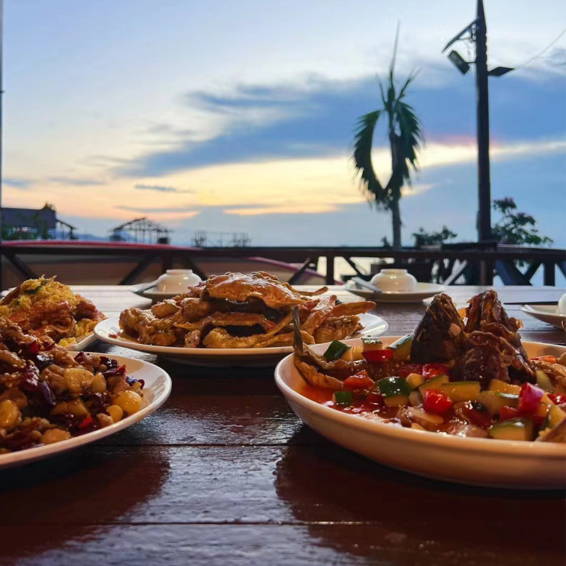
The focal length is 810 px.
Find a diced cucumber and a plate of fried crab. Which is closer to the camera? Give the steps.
Diced cucumber: pixel (512, 429), depth ≈ 53.1 cm
Plate of fried crab: pixel (239, 320), depth ≈ 77.2 cm
Comparison: 53.1 < 77.2
Closer to the camera: diced cucumber
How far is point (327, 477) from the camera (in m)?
0.552
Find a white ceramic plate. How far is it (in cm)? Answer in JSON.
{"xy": [221, 353], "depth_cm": 73.2}
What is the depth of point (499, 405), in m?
0.558
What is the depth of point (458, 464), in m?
0.516
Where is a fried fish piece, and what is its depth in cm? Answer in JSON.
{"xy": [501, 328], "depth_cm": 60.8}
